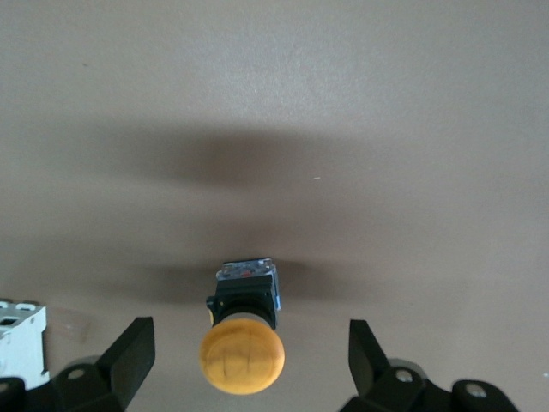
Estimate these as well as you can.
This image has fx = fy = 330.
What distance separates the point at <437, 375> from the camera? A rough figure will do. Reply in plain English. I'd say 247 mm.
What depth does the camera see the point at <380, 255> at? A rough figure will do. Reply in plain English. Roughly 221 mm from the viewpoint.
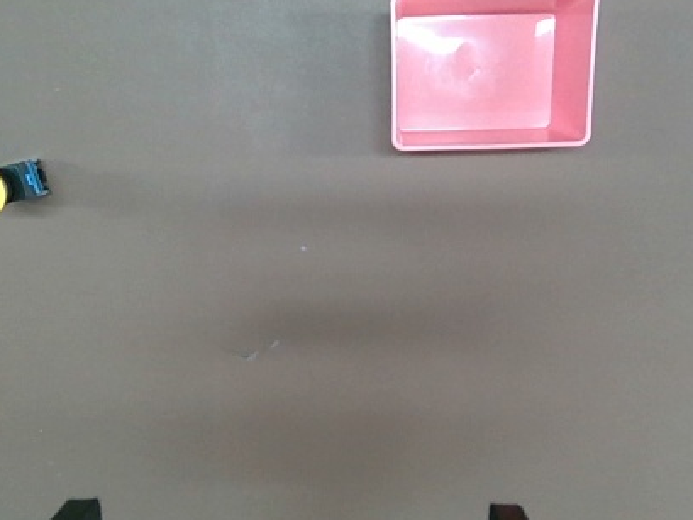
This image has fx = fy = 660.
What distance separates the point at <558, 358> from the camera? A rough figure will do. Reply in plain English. I'd say 593 mm.
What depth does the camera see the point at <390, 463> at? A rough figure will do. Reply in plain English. Roughly 616 mm from the viewpoint.
